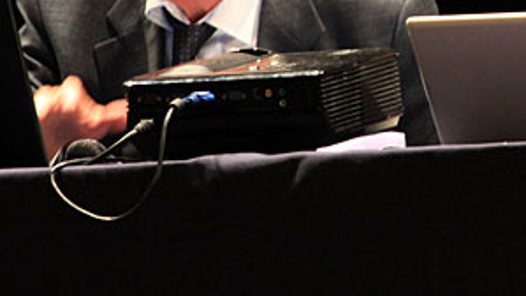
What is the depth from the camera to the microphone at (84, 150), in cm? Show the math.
Edges: (57, 154), (106, 148)
Physical size parallel to the image plane ~ 6.0 cm
Size in pixels = sqrt((106 - 57)**2 + (154 - 148)**2) = 49 px
Focal length ~ 6230 px
Distance from the camera = focal length * physical size / size in pixels = 6230 * 6.0 / 49 = 762.9 cm
